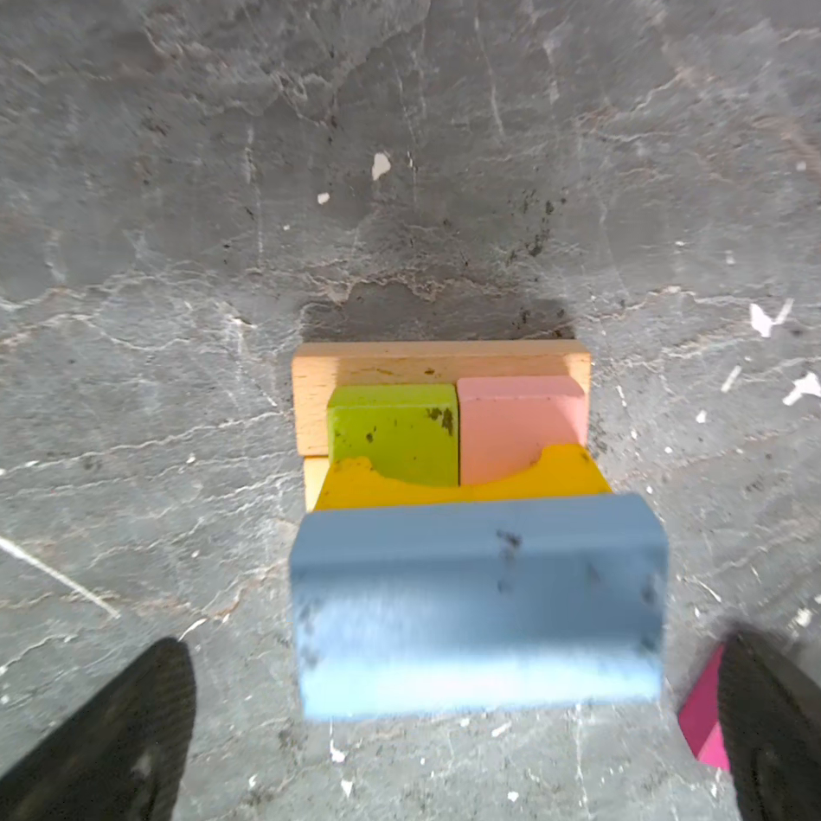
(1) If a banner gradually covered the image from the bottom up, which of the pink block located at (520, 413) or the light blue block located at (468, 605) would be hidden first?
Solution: The light blue block
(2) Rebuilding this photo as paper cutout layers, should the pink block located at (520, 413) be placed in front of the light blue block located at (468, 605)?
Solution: No
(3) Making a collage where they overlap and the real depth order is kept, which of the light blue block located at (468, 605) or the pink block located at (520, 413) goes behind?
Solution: The pink block
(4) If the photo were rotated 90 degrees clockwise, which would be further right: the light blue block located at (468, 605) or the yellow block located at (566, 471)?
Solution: The yellow block
